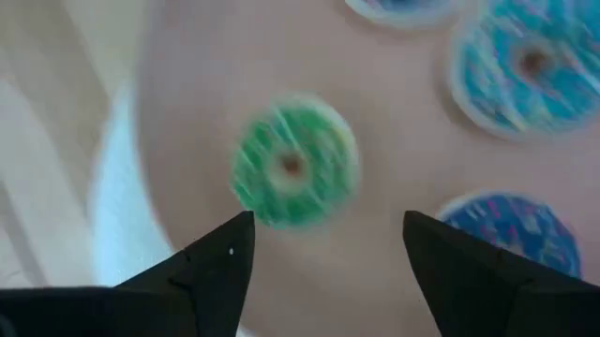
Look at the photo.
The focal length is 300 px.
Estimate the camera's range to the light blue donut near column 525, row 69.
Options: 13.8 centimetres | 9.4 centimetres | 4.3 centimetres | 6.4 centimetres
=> 9.4 centimetres
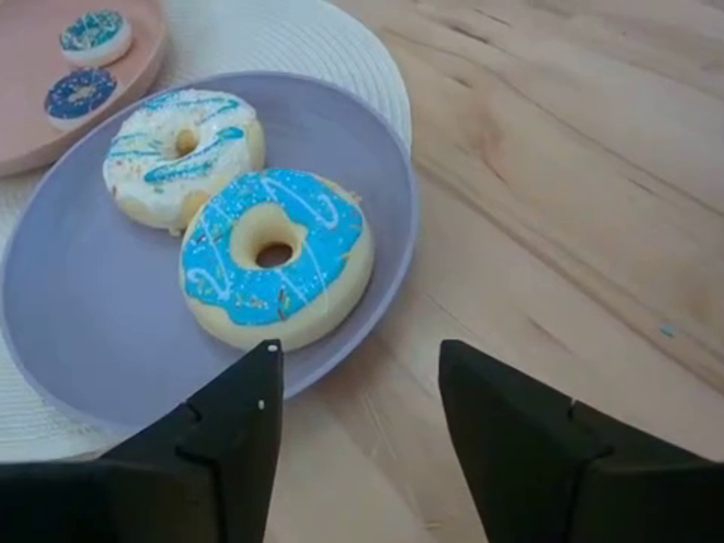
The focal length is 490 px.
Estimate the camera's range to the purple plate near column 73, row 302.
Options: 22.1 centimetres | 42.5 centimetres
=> 22.1 centimetres
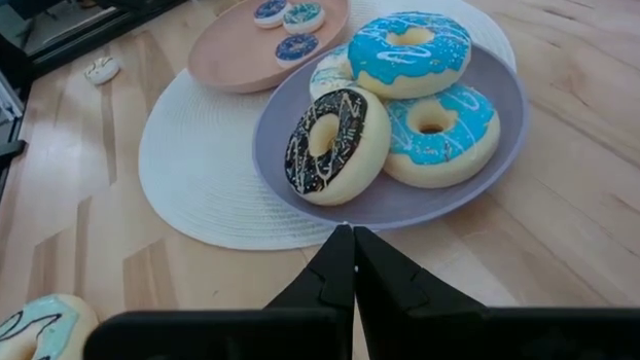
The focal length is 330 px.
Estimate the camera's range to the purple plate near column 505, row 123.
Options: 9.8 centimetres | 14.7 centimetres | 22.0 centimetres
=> 22.0 centimetres
